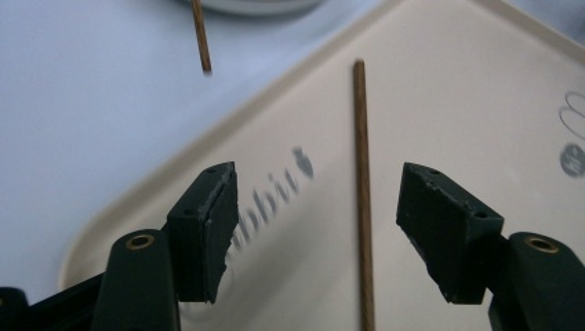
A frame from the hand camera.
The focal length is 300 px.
Question: I'm trying to figure out if pixel (x=298, y=76) or the chopstick @ (x=363, y=207) is closer to the camera. Which?
Answer: Going with the chopstick @ (x=363, y=207).

Question: does the tray @ (x=455, y=102) sit further than 0.4 meters away from the lens
Yes or no?
Answer: No.

Question: From the camera's point of view, is pixel (x=69, y=162) more than 0.3 meters away? Yes or no?
Answer: No.

Question: Where along the depth axis is pixel (x=562, y=235), counting from the camera?
Answer: I'd say 0.181 meters.

